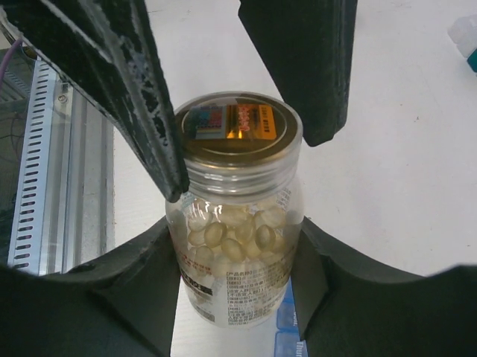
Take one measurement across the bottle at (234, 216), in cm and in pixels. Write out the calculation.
Real span ~ 9.0 cm
Edge pixels: (234, 92), (234, 327)
Span in pixels = 327 - 92 = 235 px
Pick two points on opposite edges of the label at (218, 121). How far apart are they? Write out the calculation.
Real span ~ 2.6 cm
Edge pixels: (185, 121), (274, 122)
Span in pixels = sqrt((274 - 185)**2 + (122 - 121)**2) = 89 px
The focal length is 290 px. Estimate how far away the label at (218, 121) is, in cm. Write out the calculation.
Distance = focal length * real span / span in pixels = 290 * 2.6 / 89 = 8.5 cm
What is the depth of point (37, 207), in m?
0.365
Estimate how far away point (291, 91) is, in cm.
10.7
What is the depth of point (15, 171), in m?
0.392
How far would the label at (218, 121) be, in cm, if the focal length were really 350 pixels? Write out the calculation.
Distance = focal length * real span / span in pixels = 350 * 2.6 / 89 = 10.2 cm
